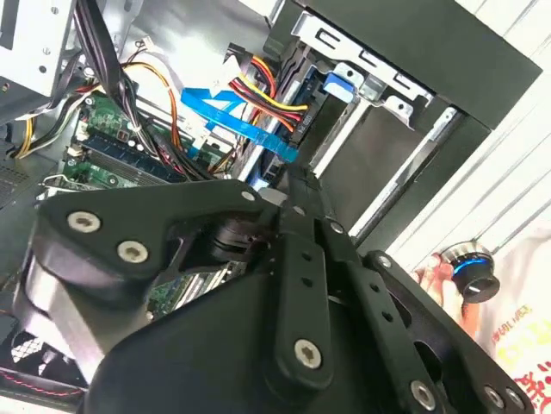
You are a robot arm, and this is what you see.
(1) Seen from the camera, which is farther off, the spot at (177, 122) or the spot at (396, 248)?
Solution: the spot at (396, 248)
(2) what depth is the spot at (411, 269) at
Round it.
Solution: 18 inches
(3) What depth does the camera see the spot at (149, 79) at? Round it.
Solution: 13 inches
